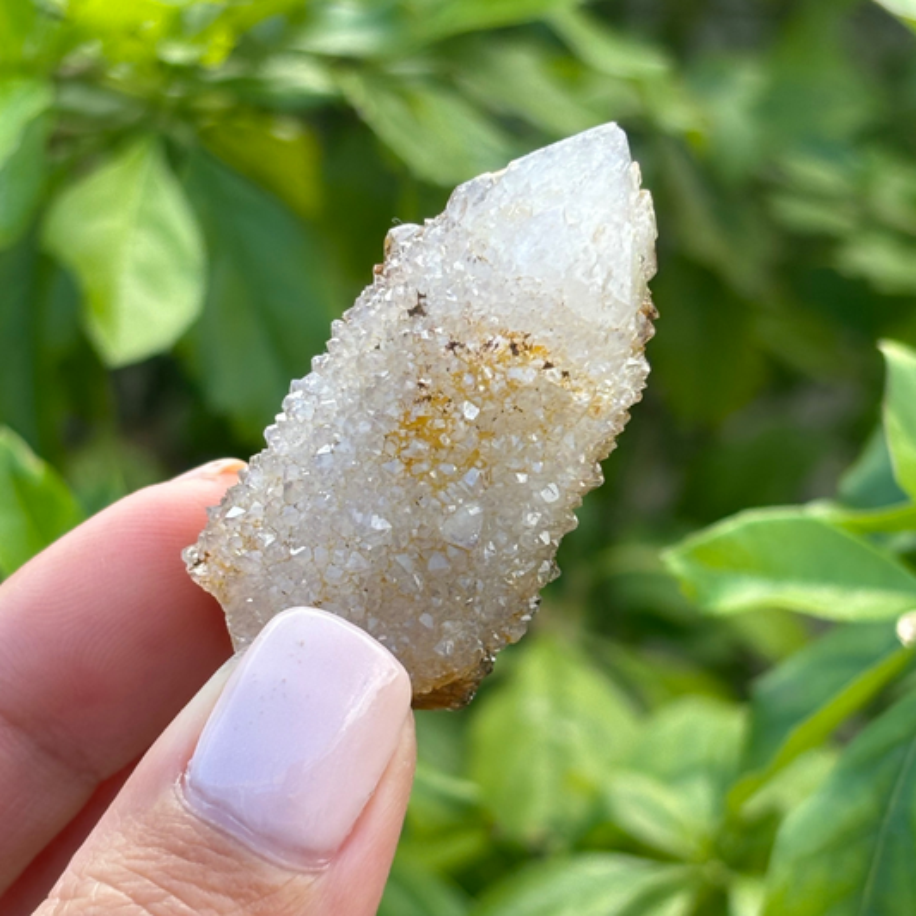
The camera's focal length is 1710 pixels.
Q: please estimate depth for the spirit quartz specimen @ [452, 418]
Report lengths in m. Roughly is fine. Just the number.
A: 0.11
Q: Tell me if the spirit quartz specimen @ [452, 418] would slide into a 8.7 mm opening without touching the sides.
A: no
